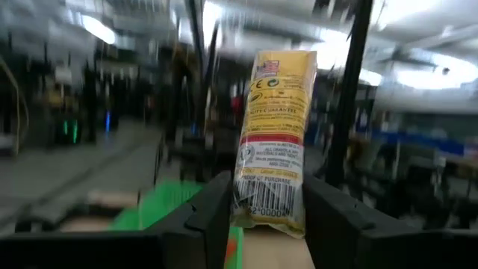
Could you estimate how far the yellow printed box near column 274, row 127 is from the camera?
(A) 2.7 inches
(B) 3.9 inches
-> B
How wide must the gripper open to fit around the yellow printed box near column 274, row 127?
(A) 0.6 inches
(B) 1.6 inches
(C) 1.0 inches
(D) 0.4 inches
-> C
